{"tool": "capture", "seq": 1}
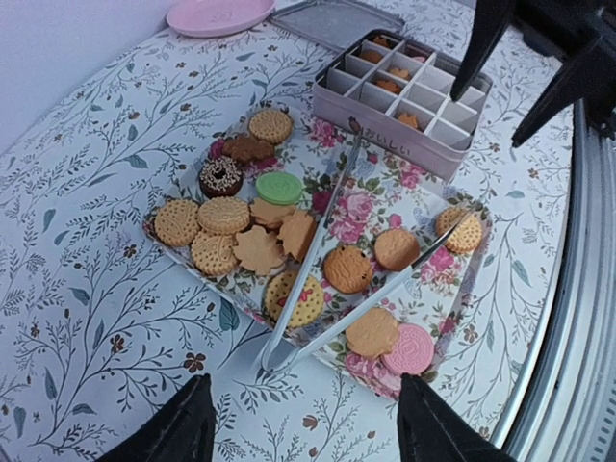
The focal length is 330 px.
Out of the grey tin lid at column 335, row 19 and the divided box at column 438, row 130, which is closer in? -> the divided box
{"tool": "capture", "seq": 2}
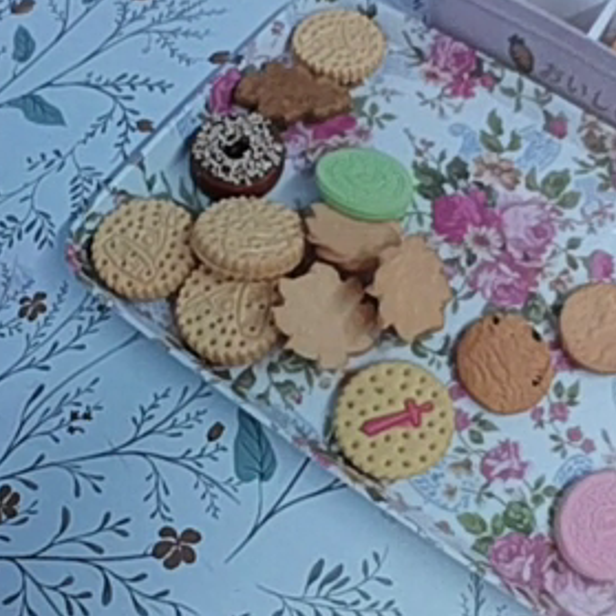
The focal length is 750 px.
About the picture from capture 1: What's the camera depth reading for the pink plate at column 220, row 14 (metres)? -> approx. 0.503 meters
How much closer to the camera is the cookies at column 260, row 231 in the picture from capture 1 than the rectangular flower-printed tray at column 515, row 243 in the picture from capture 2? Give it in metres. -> 0.045 meters
